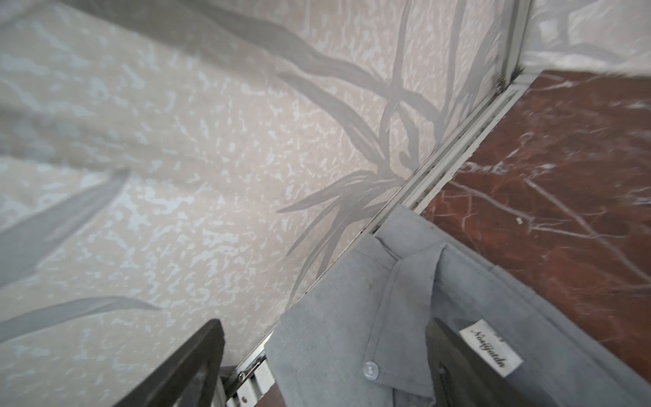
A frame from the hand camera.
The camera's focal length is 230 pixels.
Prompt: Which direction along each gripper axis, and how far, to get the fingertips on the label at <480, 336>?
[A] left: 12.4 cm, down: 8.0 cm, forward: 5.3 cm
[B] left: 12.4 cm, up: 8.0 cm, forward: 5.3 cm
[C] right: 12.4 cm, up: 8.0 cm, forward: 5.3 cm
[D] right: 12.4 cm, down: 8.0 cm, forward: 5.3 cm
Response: [D] right: 12.4 cm, down: 8.0 cm, forward: 5.3 cm

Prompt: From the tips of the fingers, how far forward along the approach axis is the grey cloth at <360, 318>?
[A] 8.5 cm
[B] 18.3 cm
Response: [A] 8.5 cm

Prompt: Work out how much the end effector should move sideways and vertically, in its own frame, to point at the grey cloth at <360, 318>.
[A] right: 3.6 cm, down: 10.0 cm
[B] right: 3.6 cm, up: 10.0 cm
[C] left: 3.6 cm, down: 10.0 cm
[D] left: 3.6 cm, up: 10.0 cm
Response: [A] right: 3.6 cm, down: 10.0 cm

